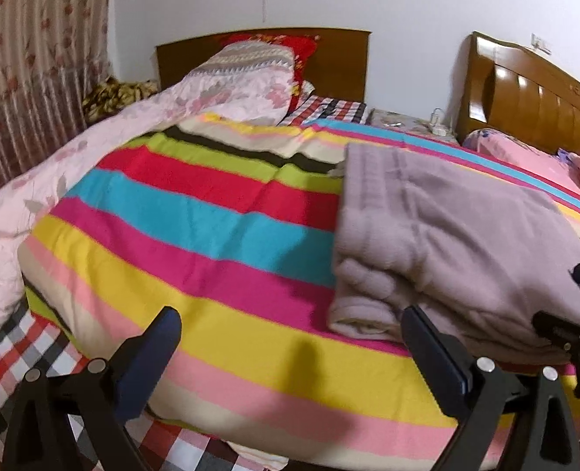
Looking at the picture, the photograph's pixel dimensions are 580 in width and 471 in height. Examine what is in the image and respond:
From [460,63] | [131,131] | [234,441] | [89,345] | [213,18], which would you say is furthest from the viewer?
[213,18]

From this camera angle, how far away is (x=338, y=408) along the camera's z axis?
5.20 inches

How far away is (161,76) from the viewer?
5.209 feet

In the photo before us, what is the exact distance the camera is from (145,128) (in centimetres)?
95.6

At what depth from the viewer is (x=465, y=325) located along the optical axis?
13.5 cm

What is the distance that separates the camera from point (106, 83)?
1415mm

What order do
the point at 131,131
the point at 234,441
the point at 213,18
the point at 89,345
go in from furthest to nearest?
the point at 213,18
the point at 131,131
the point at 89,345
the point at 234,441

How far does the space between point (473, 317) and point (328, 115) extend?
123.2cm

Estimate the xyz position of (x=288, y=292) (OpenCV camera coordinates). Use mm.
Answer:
(-1, 43, 201)

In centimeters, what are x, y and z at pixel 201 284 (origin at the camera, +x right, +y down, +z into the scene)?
(-7.2, 3.9, 20.8)

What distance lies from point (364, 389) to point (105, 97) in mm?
2021

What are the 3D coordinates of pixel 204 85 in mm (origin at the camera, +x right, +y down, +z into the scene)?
(-430, -752, 1151)

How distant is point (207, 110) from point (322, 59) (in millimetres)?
832

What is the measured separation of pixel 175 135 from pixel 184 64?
159.2 cm

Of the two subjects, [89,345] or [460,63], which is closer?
[89,345]

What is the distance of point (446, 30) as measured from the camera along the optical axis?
1.00 meters

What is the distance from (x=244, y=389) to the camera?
141 mm

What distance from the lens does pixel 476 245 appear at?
16.3cm

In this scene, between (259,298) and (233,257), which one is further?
(233,257)

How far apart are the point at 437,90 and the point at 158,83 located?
192.3 centimetres

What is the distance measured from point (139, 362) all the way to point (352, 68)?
1.65 meters

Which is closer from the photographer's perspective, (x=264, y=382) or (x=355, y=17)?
(x=264, y=382)

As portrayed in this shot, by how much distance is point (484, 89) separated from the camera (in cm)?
106.2
